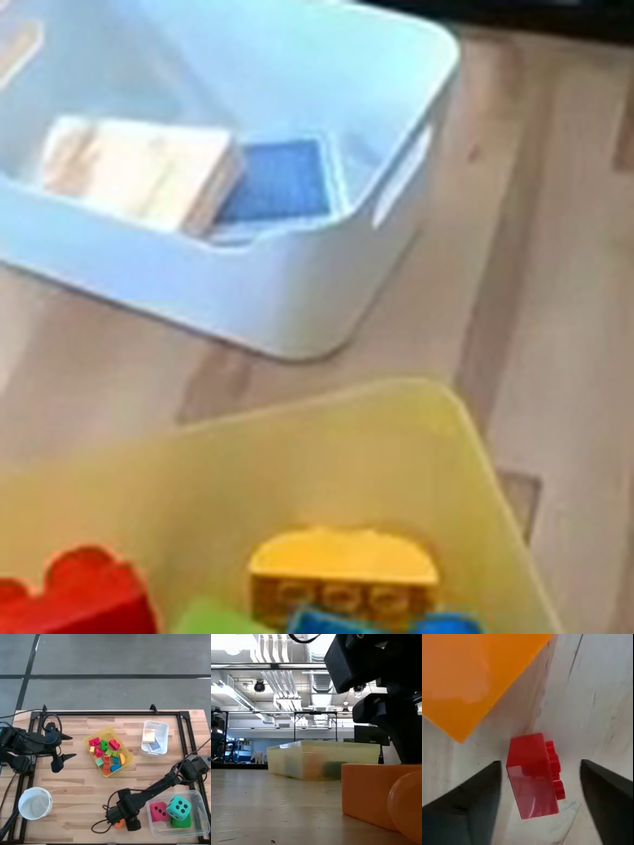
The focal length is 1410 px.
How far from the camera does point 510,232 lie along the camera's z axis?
25.14 inches

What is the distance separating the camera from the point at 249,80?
65.8cm

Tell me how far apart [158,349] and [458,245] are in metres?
0.143

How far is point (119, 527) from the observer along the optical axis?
0.500 metres

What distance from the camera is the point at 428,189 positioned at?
622 mm

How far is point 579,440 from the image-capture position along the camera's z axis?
0.554 metres

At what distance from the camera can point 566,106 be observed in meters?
0.700

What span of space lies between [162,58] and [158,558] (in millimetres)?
266

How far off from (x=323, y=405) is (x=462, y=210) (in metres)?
0.188

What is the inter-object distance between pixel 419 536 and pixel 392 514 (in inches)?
0.51

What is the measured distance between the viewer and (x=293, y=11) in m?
0.630

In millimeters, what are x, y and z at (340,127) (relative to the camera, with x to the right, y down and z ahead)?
(10, -83, 644)

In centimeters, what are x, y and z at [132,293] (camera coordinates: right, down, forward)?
(-7.8, -0.9, 59.5)

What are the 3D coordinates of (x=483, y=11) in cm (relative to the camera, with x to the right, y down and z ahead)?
(8.5, -15.5, 74.6)

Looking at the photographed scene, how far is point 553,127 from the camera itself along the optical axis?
69.0 centimetres

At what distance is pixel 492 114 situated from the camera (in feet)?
2.292

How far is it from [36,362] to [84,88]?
0.143 meters
